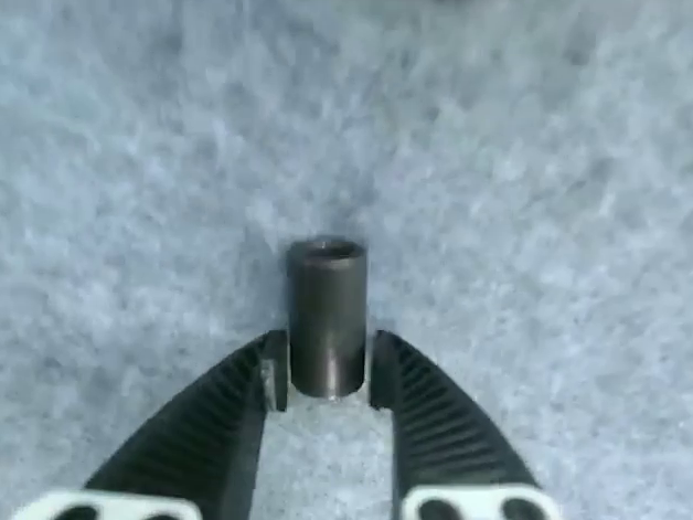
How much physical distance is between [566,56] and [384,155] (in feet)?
0.136

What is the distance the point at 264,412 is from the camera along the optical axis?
109 millimetres

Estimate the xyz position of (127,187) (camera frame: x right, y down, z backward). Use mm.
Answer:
(-47, -16, -108)

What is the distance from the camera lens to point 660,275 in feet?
0.396

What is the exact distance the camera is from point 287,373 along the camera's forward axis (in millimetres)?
114

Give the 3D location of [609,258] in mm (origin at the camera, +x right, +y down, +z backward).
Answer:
(61, 0, -119)

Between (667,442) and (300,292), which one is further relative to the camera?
(667,442)

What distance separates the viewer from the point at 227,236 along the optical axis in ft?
0.370

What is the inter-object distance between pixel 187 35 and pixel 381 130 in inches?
1.69

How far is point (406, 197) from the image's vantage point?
0.112 metres

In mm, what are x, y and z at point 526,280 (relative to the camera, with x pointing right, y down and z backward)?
(43, 5, -120)

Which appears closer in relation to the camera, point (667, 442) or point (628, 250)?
point (628, 250)

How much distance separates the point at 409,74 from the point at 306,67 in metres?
0.021

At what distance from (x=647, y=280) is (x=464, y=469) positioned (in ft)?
0.232

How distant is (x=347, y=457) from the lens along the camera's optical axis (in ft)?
0.447

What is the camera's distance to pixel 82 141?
0.104 meters

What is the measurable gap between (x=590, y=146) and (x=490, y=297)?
0.040 m

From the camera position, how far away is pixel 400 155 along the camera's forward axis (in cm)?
10.8

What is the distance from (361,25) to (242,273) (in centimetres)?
5.9

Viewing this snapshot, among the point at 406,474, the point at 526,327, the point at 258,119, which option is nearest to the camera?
the point at 406,474

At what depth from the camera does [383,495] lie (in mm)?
141

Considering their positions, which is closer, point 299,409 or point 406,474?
point 406,474

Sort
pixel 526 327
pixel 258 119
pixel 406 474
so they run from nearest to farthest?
1. pixel 406 474
2. pixel 258 119
3. pixel 526 327
